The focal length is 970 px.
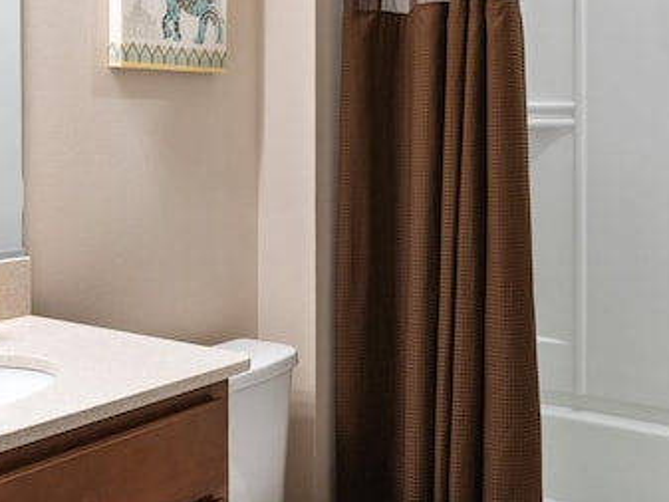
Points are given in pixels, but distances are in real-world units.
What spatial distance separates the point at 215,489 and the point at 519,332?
0.81m

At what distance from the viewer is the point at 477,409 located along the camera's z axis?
205 centimetres

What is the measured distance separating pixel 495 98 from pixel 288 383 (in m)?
0.73

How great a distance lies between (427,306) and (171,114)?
2.26 feet

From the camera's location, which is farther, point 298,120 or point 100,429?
point 298,120

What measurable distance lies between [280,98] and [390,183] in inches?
12.6

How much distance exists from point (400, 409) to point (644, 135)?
1073mm

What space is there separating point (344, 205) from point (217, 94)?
38 cm

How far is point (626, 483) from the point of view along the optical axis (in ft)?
8.57

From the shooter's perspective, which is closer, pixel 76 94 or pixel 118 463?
pixel 118 463

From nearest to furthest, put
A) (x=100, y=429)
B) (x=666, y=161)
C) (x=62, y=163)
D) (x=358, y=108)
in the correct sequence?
(x=100, y=429), (x=62, y=163), (x=358, y=108), (x=666, y=161)

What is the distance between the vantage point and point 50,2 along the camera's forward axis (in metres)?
1.82

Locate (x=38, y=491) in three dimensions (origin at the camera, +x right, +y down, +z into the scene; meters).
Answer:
(-0.35, 0.29, 1.16)

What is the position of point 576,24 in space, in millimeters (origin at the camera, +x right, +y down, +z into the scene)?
(679, -633, 2726)

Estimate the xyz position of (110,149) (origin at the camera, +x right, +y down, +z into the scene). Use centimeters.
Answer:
(-44, -20, 193)

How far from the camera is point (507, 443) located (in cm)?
199

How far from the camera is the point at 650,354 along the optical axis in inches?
105

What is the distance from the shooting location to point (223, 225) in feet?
7.27

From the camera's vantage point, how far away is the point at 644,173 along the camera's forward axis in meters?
2.67

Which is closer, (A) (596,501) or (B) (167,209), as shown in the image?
(B) (167,209)

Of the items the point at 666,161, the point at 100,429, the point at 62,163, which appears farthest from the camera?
the point at 666,161

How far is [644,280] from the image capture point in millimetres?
2681

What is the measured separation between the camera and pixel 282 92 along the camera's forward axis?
2241 millimetres
